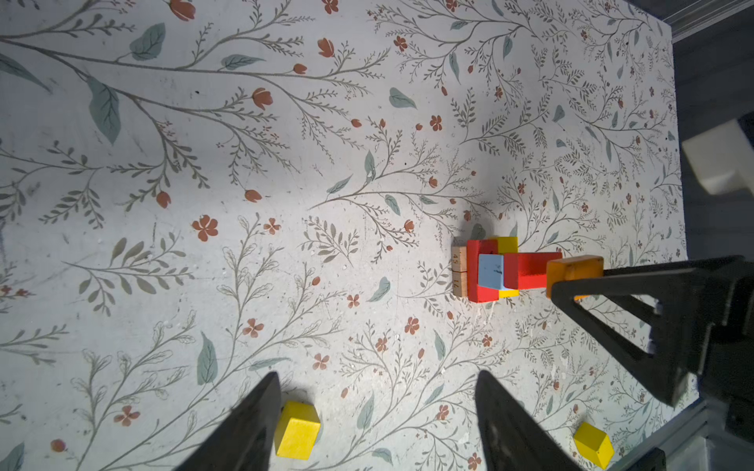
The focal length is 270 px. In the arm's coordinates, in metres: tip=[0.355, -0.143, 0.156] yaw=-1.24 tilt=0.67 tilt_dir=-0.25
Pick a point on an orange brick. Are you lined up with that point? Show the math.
Orange brick: at (573, 267)
Going straight down, the gripper lands at: (307, 313)
Offset right in the image ≈ 0.184 m
Offset up in the image ≈ 0.036 m
Image right, in the arm's axes = (cos(yaw), sin(yaw)) = (cos(-1.24), sin(-1.24)) = (0.325, -0.946)
Image up, in the arm's axes = (-sin(yaw), cos(yaw)) = (0.946, 0.325)
Move = offset right × image right + offset up × image up = 0.184 × (0.325, -0.946) + 0.036 × (0.946, 0.325) = (0.094, -0.162) m
Target = tip + move = (0.355, -0.143) + (0.094, -0.162) = (0.449, -0.305) m
Distance to move = √(0.094² + (-0.162)²) = 0.187 m
Lined up (within 0.02 m)? 0.187 ≥ 0.02, so no
